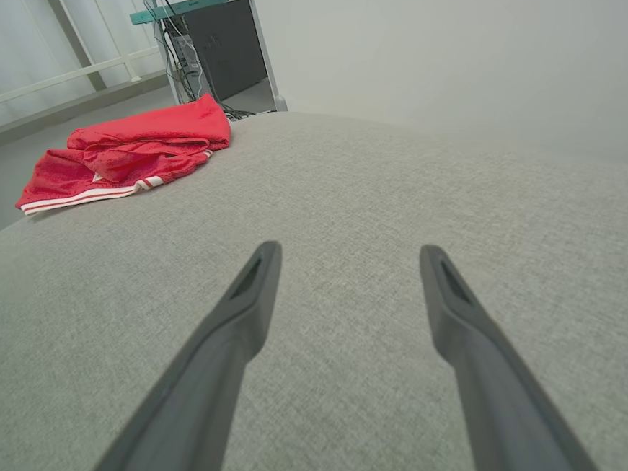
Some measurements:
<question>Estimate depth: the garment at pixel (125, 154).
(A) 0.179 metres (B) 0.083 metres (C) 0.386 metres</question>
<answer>(C) 0.386 metres</answer>
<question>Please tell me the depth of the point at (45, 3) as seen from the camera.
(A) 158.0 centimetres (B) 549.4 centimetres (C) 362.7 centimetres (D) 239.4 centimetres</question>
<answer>(D) 239.4 centimetres</answer>
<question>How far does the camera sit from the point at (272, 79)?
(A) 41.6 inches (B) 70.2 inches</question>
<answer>(A) 41.6 inches</answer>
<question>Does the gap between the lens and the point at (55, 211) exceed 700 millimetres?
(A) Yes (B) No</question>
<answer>(B) No</answer>
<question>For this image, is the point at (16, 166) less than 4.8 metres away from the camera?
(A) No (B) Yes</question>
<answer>(B) Yes</answer>
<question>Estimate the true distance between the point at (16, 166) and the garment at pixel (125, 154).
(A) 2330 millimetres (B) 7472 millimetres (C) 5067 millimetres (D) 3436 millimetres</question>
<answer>(A) 2330 millimetres</answer>
